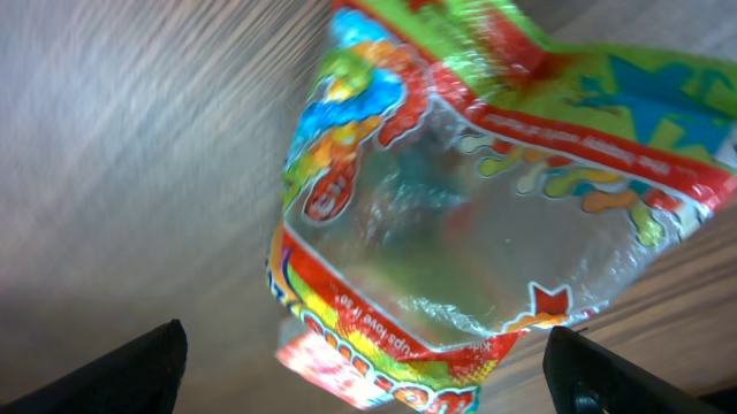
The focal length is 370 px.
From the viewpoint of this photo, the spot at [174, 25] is fourteen centimetres away.
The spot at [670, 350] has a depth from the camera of twenty-two centimetres.
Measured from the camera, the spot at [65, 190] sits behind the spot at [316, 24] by five centimetres.
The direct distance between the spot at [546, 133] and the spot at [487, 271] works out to five centimetres.
